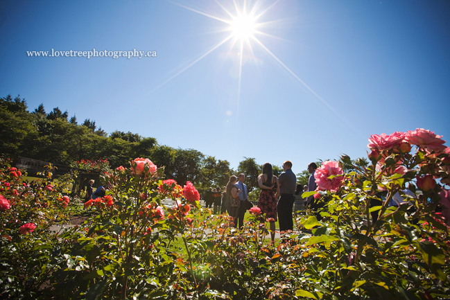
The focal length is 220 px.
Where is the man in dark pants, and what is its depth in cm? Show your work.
Location: (286, 197)
Endpoints: (284, 231), (288, 161)
Span in pixels = √((288 - 284)² + (231 - 161)²) = 70 px
Actual span ≈ 156.6 cm
Depth = focal length · actual span / span in pixels = 220 · 156.6 / 70 = 492.2 cm
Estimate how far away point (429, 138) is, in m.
1.706
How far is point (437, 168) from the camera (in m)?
1.708
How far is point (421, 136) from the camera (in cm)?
172.1
